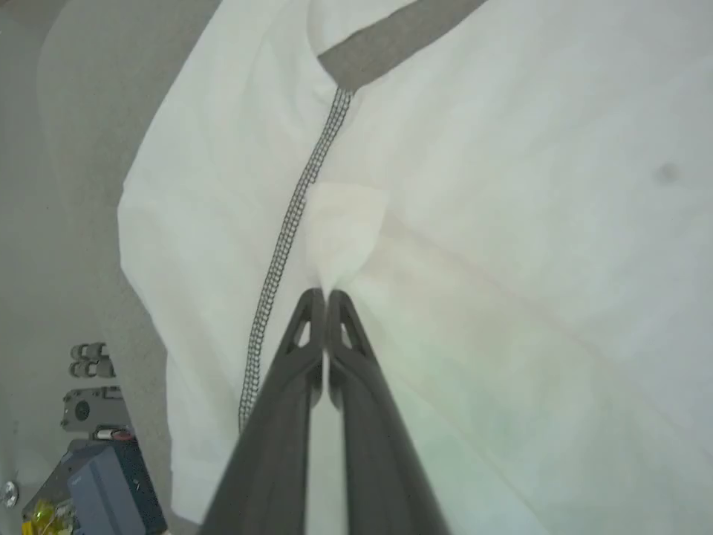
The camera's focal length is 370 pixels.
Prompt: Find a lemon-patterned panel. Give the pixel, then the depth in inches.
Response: not visible

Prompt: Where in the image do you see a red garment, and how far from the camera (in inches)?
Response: no red garment in view

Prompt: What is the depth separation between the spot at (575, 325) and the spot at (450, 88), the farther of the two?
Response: 1.2 in

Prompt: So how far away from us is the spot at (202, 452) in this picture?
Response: 6.2 in

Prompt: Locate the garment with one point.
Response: (541, 186)

